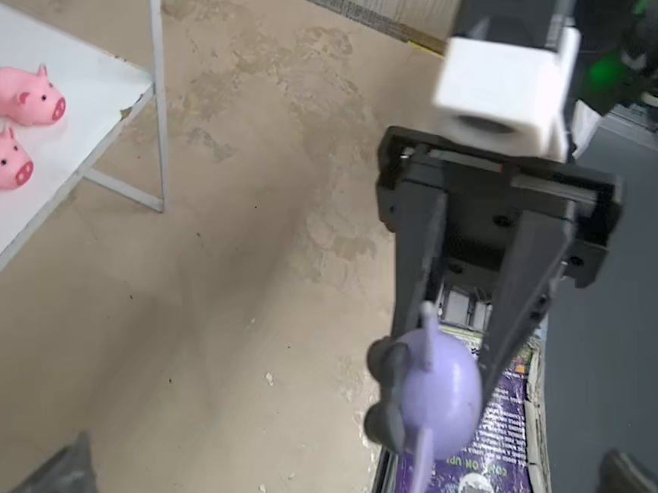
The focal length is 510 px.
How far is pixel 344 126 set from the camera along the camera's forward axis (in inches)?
24.81

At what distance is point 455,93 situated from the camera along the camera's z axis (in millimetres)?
140

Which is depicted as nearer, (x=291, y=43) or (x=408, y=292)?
(x=408, y=292)

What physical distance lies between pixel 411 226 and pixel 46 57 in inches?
12.45

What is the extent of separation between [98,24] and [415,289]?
60.5 centimetres

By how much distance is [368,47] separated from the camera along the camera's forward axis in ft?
2.356

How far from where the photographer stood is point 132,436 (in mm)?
421

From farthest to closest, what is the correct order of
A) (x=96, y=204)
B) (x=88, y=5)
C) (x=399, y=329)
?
(x=88, y=5)
(x=96, y=204)
(x=399, y=329)

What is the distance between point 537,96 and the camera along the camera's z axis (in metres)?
0.132

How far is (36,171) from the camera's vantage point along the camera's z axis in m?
0.326

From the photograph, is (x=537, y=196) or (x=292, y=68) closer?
(x=537, y=196)

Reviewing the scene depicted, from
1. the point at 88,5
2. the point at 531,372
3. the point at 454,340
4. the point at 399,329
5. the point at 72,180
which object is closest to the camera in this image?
the point at 454,340

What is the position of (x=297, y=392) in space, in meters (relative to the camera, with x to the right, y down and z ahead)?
(-0.027, 0.115, 0.463)

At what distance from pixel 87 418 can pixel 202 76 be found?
37.9 cm

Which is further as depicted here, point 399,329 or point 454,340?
point 399,329

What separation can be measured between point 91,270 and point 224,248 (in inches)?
4.65

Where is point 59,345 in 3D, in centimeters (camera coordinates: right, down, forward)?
(-22.0, 7.3, 44.1)

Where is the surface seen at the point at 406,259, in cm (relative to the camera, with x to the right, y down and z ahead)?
(3.0, 0.3, 20.2)

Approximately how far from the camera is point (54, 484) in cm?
9.0

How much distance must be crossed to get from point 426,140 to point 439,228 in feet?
0.133

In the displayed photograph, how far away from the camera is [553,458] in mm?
478

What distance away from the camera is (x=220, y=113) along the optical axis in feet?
1.961

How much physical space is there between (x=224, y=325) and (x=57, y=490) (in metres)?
0.392
